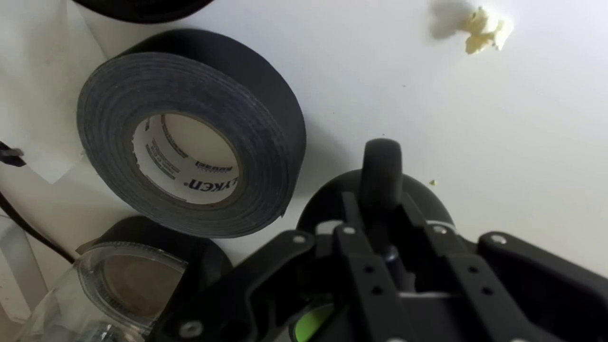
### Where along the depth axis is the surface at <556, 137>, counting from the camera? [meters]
It's roughly 0.226 meters from the lens.

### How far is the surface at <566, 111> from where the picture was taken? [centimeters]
21.5 centimeters or so.

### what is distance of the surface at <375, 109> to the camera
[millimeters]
Maybe 235 millimeters.

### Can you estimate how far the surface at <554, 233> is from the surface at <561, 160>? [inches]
The distance is about 2.9 inches.

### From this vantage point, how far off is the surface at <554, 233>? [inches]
Its depth is about 10.9 inches.

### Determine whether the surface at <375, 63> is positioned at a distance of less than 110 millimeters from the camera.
no

